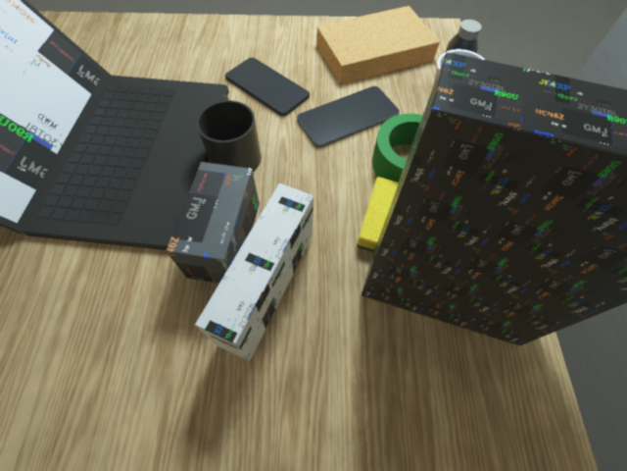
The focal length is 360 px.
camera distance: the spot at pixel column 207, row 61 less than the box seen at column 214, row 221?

Nope.

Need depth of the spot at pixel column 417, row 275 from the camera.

~353 millimetres.

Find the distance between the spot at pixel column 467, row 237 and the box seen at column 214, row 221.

~266 millimetres.

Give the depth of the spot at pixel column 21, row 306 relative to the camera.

~438 millimetres.

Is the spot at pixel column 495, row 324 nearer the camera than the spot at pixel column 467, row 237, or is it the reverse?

The spot at pixel column 467, row 237.

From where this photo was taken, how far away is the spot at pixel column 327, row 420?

~383 millimetres.

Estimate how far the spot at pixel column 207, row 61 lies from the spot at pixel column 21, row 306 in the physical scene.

~486 millimetres.

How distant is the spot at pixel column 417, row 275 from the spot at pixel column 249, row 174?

~230 millimetres.

